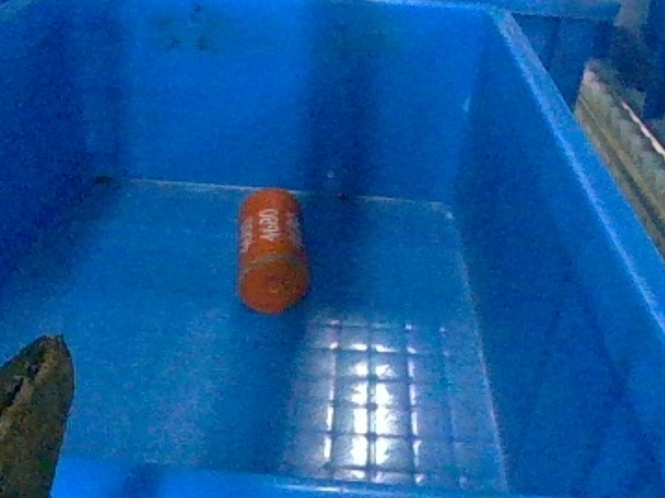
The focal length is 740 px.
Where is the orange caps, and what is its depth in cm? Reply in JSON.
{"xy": [271, 250], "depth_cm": 45.7}
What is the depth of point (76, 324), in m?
0.449
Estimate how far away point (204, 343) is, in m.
0.441
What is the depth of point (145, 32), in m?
0.538
